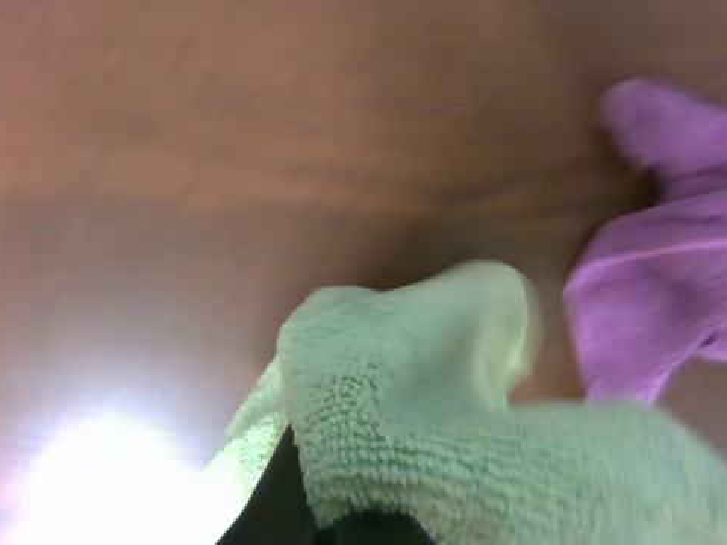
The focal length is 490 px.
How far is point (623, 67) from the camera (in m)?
0.31
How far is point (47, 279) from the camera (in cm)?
29.6
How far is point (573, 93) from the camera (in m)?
0.30
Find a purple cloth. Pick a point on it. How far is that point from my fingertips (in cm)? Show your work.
Where the fingertips would meet: pixel (315, 450), depth ≈ 9.5 cm
Purple cloth: pixel (686, 289), depth ≈ 27.2 cm
Forward = object depth - fingertip depth = 27.2 - 9.5 = 17.7 cm
Right of the fingertips ≈ 20.7 cm
Down from the fingertips ≈ -2.4 cm
Distance = √(forward² + right² + down²) = √(17.7² + 20.7² + (-2.4)²) = 27.3 cm
